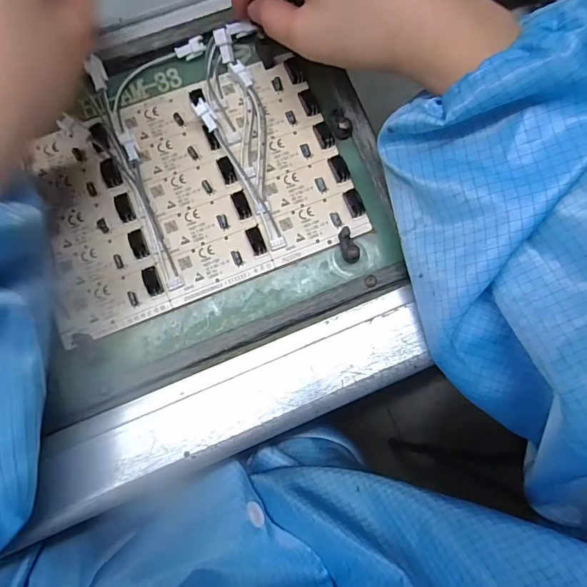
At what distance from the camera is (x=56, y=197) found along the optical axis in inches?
10.66

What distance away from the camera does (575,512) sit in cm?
29.9

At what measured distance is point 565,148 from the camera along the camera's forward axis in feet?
0.654

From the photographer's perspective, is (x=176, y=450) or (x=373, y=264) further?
(x=373, y=264)

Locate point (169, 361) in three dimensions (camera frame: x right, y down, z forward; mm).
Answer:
(-69, 38, 247)

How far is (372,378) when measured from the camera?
0.822 feet

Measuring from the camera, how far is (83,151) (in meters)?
0.272

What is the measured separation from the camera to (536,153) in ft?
0.670

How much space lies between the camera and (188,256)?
0.874 ft

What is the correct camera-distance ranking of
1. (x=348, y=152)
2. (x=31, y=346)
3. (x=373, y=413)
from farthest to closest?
(x=373, y=413) → (x=348, y=152) → (x=31, y=346)

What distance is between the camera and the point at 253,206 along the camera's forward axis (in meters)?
0.270

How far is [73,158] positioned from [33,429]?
0.542 ft

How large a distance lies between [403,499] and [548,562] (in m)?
0.090

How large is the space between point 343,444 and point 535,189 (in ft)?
1.245

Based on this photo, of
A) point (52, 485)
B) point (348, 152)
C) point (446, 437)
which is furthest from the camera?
point (446, 437)

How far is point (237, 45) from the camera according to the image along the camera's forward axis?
287mm

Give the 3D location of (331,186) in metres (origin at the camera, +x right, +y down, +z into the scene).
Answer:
(0.024, -0.067, 0.277)

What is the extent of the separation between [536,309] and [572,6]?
0.449 ft

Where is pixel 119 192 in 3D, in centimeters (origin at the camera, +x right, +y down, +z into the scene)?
(-10.6, -6.2, 27.0)

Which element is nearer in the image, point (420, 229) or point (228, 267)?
point (420, 229)

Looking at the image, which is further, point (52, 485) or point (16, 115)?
point (52, 485)

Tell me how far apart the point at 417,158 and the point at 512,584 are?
0.219 metres

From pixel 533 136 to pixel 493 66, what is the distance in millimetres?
38
